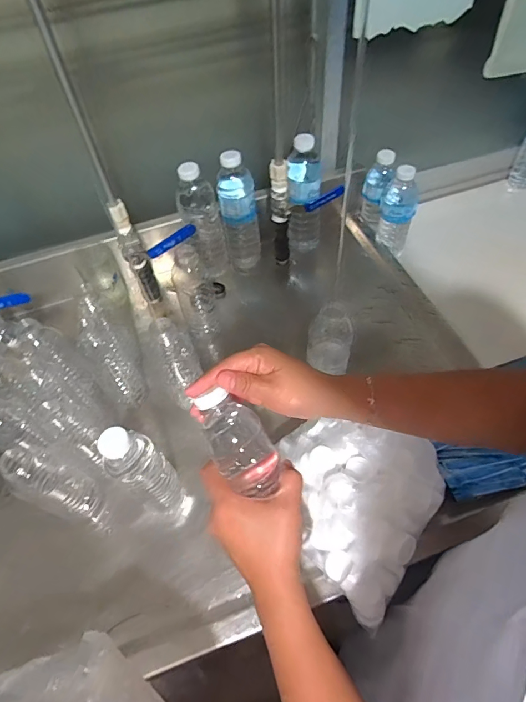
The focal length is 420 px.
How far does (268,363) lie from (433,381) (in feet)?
0.54

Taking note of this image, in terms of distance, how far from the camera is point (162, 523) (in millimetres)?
550

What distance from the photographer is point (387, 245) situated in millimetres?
804

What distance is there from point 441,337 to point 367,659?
467 millimetres

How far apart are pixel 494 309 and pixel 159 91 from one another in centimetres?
76.5

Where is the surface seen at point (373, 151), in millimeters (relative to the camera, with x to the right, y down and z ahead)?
(279, -503, 1053)

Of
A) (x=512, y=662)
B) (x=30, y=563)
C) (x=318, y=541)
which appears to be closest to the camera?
(x=512, y=662)

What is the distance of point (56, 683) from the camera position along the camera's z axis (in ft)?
1.24

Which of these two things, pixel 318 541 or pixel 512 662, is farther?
pixel 318 541

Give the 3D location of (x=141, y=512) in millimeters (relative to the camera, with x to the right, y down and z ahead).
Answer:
(-162, 215, 556)

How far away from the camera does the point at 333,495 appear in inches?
17.90

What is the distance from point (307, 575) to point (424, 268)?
0.61 metres

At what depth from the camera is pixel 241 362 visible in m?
0.38

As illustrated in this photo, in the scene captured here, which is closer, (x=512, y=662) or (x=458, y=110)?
(x=512, y=662)

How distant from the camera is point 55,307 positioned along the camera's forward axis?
0.79 m

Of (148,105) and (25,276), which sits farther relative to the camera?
(148,105)

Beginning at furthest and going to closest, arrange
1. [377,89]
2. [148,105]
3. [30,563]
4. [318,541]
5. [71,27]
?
[377,89]
[148,105]
[71,27]
[30,563]
[318,541]

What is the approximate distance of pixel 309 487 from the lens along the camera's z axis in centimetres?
49.0

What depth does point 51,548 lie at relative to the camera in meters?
0.54

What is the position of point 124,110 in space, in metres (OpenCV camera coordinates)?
(-0.272, -0.471, 0.821)

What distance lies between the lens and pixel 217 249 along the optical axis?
0.77 m

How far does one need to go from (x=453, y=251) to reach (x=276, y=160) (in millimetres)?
457

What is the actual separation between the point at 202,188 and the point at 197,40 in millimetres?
367
